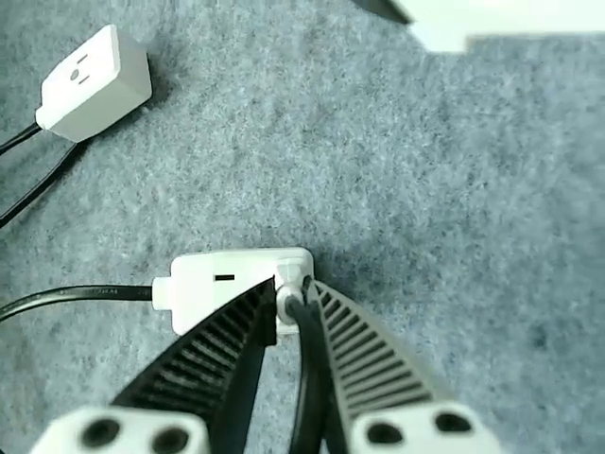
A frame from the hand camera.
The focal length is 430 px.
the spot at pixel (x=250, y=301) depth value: 123mm
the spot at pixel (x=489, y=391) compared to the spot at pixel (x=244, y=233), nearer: The spot at pixel (x=489, y=391)
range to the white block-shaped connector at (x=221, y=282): 179mm
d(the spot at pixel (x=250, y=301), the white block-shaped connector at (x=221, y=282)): 59mm
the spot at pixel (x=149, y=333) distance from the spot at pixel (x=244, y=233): 81mm
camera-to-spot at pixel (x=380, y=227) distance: 191mm
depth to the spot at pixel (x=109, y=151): 266mm
